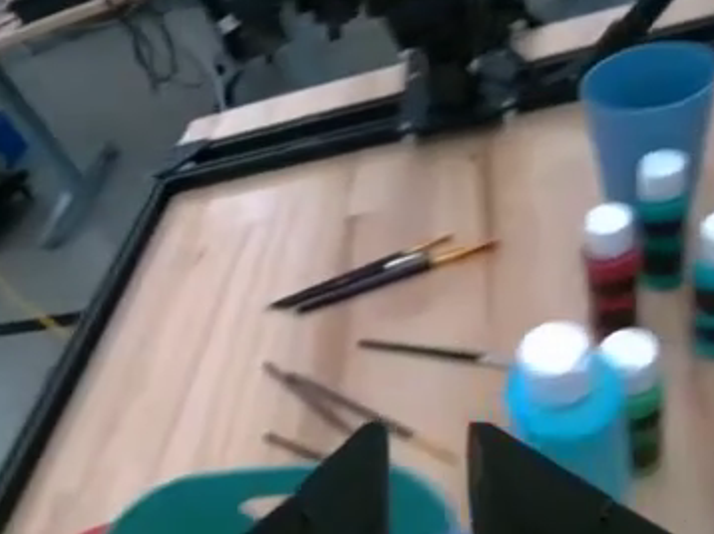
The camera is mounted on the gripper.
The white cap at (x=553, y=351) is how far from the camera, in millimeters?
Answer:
~255 mm.
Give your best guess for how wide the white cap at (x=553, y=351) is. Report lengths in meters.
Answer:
~0.028 m.
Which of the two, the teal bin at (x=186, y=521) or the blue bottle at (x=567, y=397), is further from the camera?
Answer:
The teal bin.
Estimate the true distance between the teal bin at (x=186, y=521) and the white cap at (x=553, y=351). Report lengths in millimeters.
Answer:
~210 mm.
